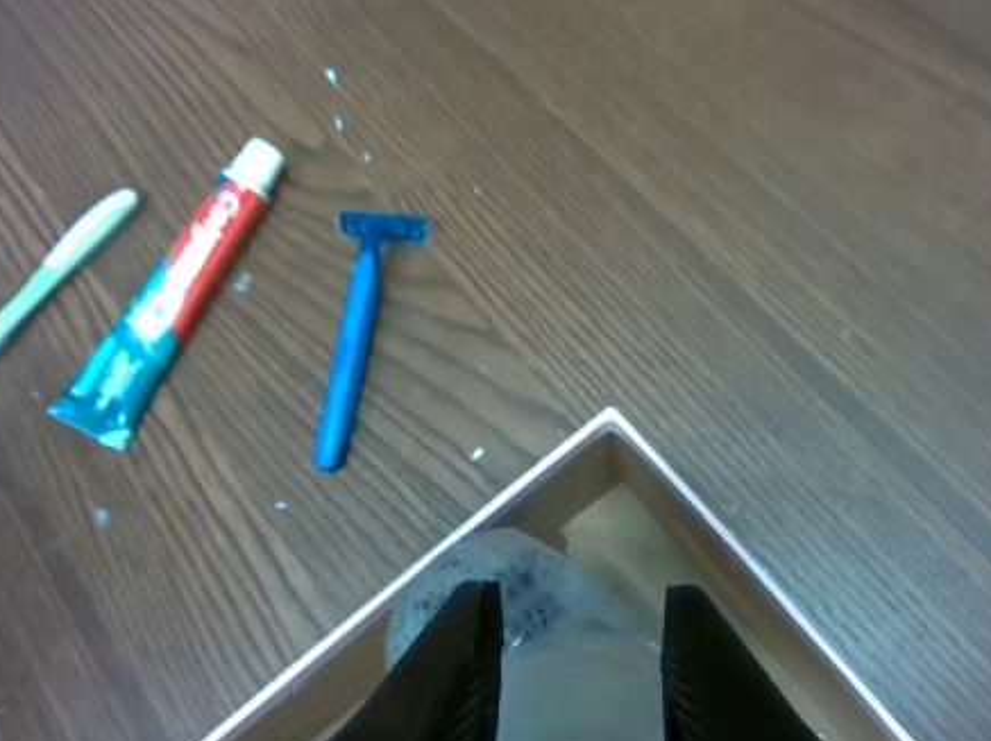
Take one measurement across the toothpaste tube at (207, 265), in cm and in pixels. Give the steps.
True size ≈ 14.3 cm
Edges: (85, 431), (283, 163)
Size in pixels = sqrt((283 - 85)^2 + (431 - 163)^2) = 333 px
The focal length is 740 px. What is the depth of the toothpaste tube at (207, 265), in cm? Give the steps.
Distance = focal length * true size / size in pixels = 740 * 14.3 / 333 = 31.8 cm
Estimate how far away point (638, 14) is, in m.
0.363
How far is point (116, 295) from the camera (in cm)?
33.5
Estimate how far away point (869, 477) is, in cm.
28.4
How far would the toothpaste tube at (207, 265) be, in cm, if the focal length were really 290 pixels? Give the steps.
Distance = focal length * true size / size in pixels = 290 * 14.3 / 333 = 12.5 cm
